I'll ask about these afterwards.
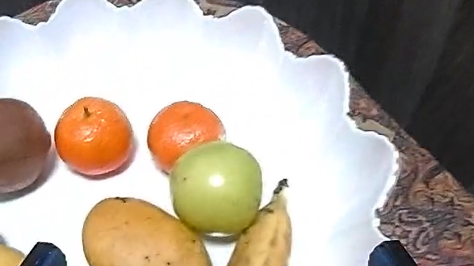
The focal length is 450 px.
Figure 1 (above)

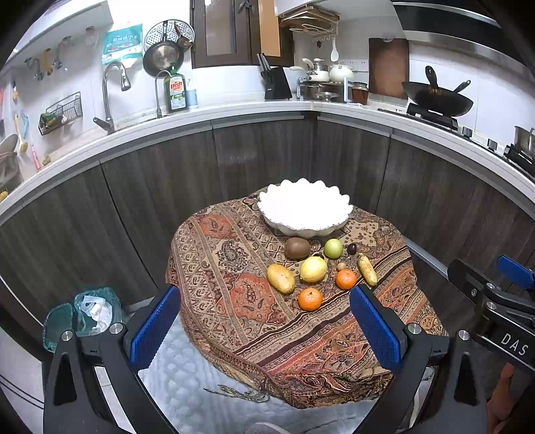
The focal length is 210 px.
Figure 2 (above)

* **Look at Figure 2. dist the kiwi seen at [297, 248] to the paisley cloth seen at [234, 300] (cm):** 19
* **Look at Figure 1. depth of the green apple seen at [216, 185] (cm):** 21
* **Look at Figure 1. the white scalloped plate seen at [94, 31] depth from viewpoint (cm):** 29
